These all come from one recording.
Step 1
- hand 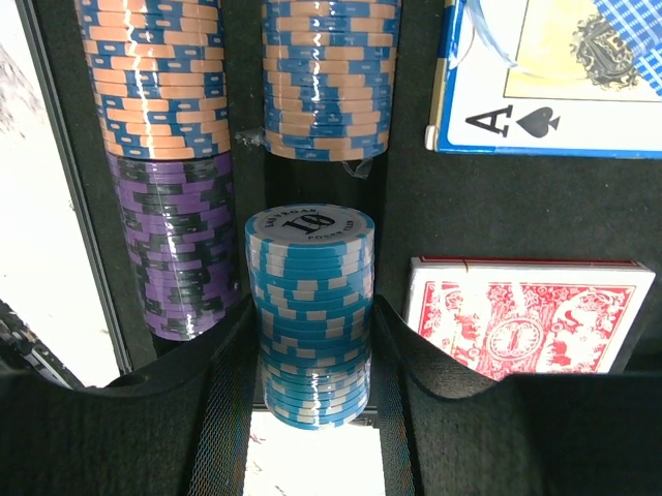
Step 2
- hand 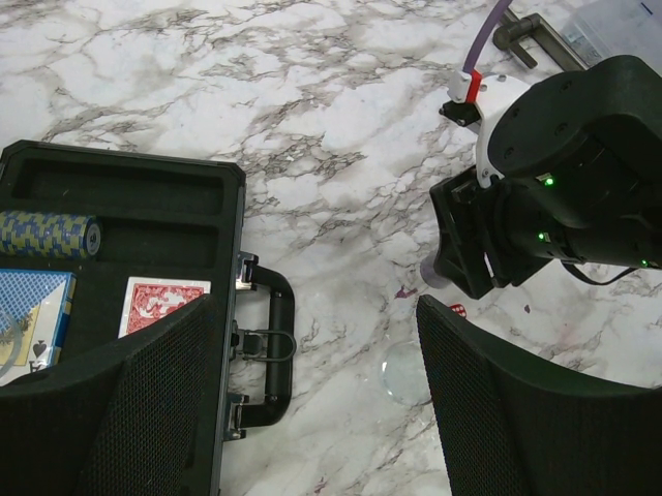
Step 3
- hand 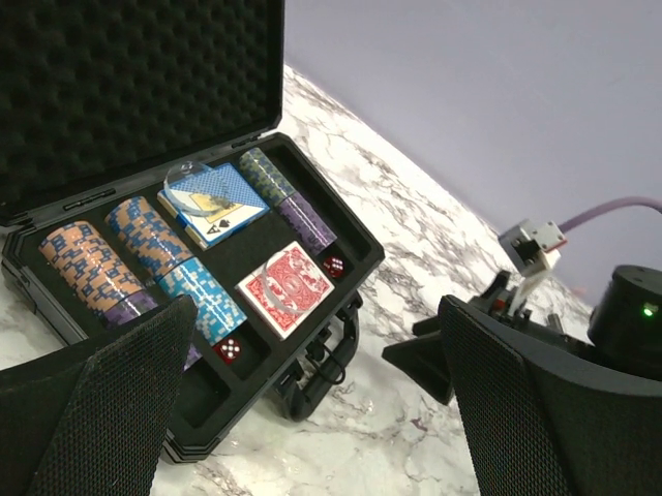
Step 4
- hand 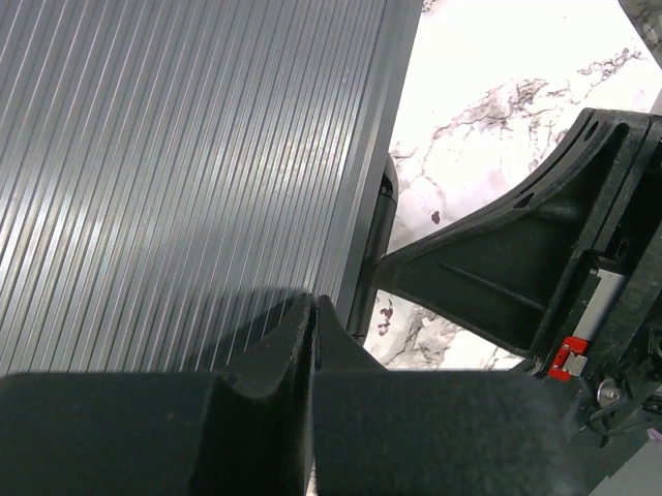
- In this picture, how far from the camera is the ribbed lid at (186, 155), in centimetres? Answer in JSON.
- {"value_cm": 13.4}
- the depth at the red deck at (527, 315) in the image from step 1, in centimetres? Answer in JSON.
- {"value_cm": 15.6}
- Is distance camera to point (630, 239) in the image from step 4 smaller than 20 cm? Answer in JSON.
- {"value": true}
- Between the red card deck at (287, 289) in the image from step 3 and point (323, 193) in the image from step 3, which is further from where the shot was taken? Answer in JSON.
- {"value": "point (323, 193) in the image from step 3"}
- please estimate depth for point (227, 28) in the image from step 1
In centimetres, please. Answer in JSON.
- {"value_cm": 11.6}
